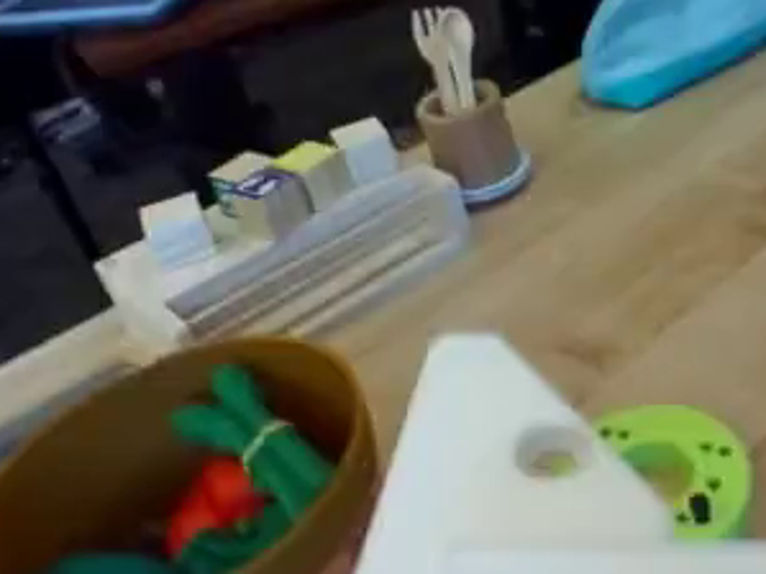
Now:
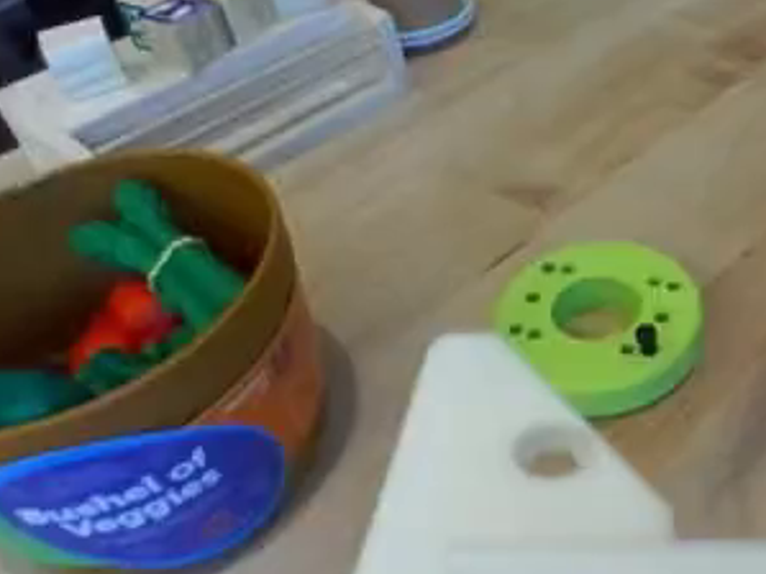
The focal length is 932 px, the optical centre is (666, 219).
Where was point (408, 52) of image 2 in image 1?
[470, 208]
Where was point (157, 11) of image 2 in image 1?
[246, 186]
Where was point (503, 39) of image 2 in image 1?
[558, 192]
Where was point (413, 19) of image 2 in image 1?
[475, 178]
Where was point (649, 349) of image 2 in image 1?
[703, 518]
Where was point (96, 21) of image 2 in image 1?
[191, 196]
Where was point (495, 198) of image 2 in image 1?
[553, 356]
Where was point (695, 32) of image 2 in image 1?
[738, 182]
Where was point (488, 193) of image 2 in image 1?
[546, 351]
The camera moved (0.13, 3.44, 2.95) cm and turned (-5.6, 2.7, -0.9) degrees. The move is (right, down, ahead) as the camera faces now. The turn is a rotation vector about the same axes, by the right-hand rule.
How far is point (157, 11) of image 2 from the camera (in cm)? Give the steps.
Match in image 1: (246, 186)
Lens distortion: small
Without the rotation = (246, 186) rotated by (5.6, -2.7, 0.9) degrees = (189, 85)
Parallax in y = 85 - 11 = 74 px
Pixels from centre = 85 - 219 = -134 px
Depth = (focal length × move down - pixels from centre × move ahead) / parallax = (932 × 3.44 - (-134) × 2.95) / 74 = (3206.08 - (-395.3)) / 74 = 3601.38 / 74 = 48.7 cm
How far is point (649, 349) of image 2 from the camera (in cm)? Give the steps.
Match in image 1: (703, 518)
Lens distortion: small
Without the rotation = (703, 518) rotated by (5.6, -2.7, 0.9) degrees = (655, 420)
Parallax in y = 420 - 349 = 71 px
Pixels from centre = 420 - 219 = 201 px
Depth = (focal length × move down - pixels from centre × move ahead) / parallax = (932 × 3.44 - 201 × 2.95) / 71 = (3206.08 - 592.95) / 71 = 2613.13 / 71 = 36.8 cm
